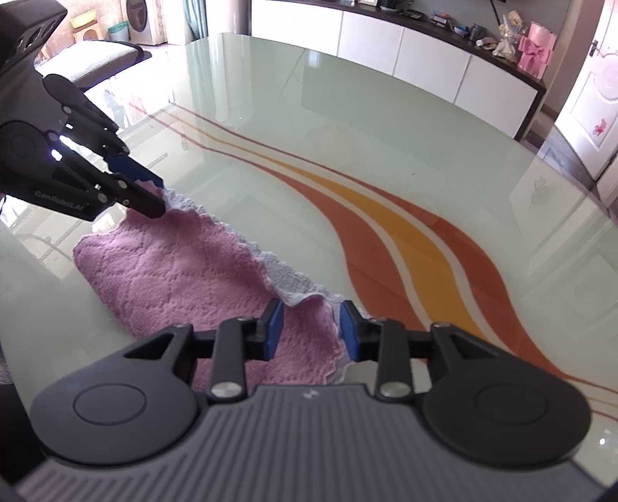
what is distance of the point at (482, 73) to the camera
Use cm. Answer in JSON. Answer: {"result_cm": 108.4}
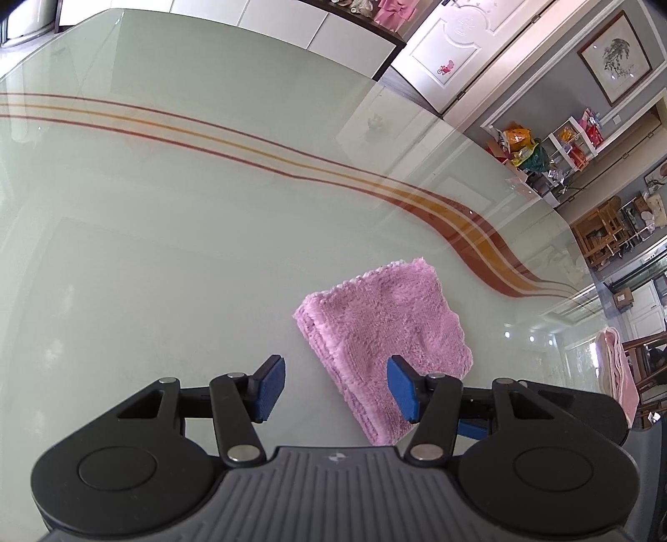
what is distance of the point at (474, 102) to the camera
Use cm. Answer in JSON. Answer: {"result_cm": 189.9}
